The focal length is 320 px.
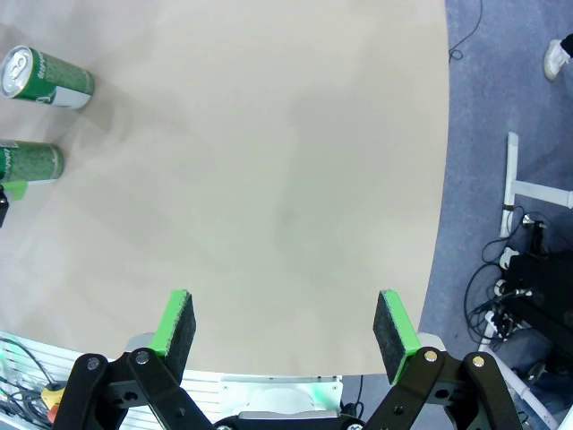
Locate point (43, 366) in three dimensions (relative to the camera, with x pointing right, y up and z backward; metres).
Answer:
(-0.584, -0.347, -0.570)

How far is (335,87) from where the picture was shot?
13.91 inches

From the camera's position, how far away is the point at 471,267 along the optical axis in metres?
1.410

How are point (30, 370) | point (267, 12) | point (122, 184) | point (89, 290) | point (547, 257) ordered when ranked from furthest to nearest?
point (547, 257) > point (30, 370) > point (89, 290) > point (122, 184) > point (267, 12)

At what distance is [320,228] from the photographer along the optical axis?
0.387 meters

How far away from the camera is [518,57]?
3.957ft

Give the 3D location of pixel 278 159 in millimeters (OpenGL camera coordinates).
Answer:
(-9, 72, -367)

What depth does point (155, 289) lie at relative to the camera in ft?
1.287

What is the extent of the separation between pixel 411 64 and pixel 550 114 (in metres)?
1.604

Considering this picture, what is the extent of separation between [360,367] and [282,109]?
1.203ft

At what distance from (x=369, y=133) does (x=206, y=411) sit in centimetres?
61.9

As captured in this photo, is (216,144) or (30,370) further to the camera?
(30,370)

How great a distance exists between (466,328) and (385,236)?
1.467 metres

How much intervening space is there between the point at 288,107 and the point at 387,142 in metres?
0.124

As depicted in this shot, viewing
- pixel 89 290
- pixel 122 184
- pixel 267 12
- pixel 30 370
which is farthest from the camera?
pixel 30 370

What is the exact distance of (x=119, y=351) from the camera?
0.409 meters

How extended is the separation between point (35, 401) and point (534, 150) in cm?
223.0

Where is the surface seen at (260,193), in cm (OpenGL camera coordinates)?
(-3.0, 3.3, -37.5)

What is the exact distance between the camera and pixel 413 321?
421mm

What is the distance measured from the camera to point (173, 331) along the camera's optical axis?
0.106 metres

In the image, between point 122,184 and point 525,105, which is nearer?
point 122,184

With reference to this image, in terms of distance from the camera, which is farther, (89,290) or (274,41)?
(89,290)

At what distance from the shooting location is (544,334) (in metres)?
1.010
